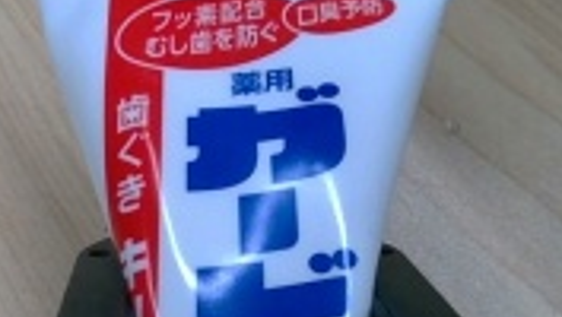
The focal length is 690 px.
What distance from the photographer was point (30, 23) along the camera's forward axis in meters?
0.139

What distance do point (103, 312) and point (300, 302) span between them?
2.3cm

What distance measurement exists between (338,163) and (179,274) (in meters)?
0.022

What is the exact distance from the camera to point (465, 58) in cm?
15.2

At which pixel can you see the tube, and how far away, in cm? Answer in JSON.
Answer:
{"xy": [271, 274], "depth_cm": 7.8}

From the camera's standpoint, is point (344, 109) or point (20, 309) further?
point (20, 309)

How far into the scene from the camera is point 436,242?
0.137 m

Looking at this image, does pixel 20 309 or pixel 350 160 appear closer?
pixel 350 160

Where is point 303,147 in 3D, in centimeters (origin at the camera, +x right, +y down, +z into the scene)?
(0.2, -0.1, 8.0)

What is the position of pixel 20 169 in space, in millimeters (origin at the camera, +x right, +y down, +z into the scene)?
(-50, 2, 129)

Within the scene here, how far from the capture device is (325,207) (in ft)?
0.261

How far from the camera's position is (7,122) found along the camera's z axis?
13.2 centimetres

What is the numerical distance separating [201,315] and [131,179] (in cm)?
1.8

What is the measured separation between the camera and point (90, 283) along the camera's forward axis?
8.3 centimetres

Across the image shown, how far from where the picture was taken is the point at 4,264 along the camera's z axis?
0.122m

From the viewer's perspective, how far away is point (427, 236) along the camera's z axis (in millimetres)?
137

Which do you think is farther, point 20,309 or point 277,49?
point 20,309
